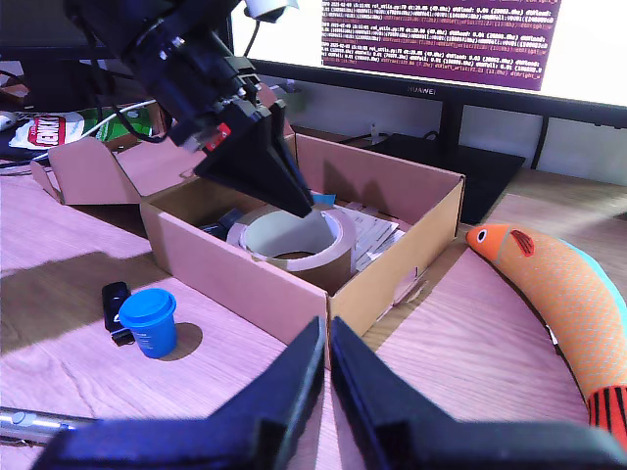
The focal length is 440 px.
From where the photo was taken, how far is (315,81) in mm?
542

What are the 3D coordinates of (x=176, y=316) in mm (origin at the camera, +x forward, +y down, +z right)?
(361, 66, -115)

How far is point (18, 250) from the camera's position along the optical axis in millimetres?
450

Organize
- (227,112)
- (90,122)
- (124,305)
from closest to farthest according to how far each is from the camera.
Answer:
(227,112) < (124,305) < (90,122)

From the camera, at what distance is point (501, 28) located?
0.40 m

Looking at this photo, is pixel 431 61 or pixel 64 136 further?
pixel 64 136

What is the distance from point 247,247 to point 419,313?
14.7 centimetres

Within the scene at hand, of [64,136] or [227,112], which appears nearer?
[227,112]

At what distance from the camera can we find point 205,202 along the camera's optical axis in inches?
17.25

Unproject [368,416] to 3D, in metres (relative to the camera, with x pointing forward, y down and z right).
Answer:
(0.079, 0.032, 0.009)

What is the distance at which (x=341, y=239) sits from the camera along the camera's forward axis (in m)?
0.35

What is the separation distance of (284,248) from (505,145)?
0.35 metres

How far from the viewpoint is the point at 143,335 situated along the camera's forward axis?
0.31 meters

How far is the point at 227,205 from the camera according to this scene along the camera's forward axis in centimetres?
46.4

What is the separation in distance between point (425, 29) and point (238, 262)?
11.78 inches

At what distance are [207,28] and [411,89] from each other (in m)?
0.24

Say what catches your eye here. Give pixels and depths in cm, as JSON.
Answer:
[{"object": "tape roll", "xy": [292, 241], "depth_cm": 40.5}]

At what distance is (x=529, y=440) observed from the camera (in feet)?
0.18
